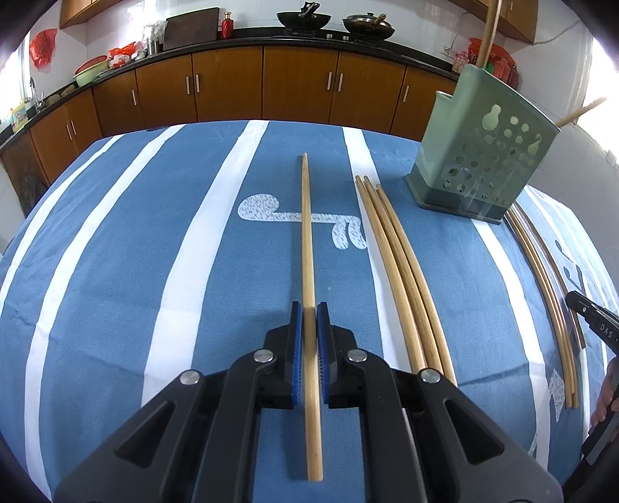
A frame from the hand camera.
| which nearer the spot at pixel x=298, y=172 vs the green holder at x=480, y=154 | The green holder at x=480, y=154 |
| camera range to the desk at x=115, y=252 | 141 mm |
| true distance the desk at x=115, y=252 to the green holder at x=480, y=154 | 313 mm |
